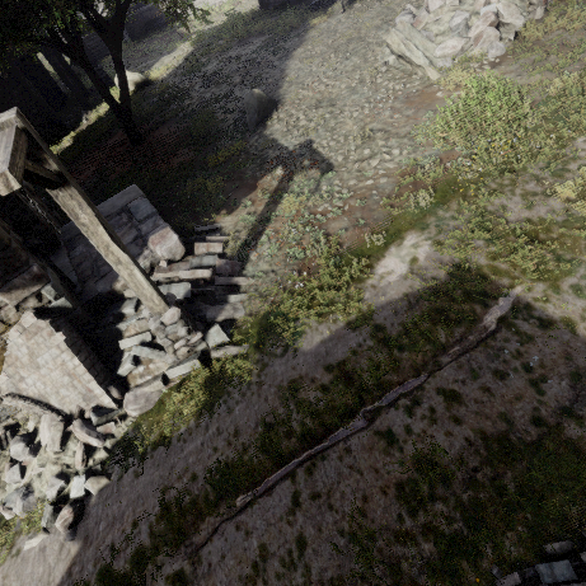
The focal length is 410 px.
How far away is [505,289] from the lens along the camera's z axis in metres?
6.00

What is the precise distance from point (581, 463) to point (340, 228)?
5.15 m

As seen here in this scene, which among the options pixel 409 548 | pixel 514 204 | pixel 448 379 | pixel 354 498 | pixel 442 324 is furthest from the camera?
pixel 514 204

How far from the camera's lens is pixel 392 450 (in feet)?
17.8

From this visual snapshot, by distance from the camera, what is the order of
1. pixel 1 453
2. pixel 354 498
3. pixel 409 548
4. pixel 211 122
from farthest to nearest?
pixel 211 122 > pixel 1 453 > pixel 354 498 > pixel 409 548

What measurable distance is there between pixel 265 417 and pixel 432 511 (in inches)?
97.8

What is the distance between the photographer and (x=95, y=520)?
6193 millimetres

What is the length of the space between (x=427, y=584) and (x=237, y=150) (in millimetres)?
10230

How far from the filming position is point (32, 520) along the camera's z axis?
21.7 ft

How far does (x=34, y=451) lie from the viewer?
7.06m

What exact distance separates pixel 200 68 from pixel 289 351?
1723cm

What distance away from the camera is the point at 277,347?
6923 mm

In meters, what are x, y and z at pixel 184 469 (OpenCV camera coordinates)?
(-1.62, 2.60, 6.21)

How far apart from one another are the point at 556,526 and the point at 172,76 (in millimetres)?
21738

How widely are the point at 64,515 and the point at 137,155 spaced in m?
11.9

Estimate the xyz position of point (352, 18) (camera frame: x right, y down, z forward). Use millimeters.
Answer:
(2275, -10531, 14854)

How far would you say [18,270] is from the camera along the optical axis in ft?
21.2

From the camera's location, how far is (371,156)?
912 cm

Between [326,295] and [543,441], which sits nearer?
[543,441]

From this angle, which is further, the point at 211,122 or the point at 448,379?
the point at 211,122

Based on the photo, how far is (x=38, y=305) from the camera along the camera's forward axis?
6989mm

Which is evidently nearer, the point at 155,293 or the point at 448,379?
the point at 448,379

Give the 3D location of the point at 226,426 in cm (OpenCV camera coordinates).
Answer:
(-103, 202, 638)
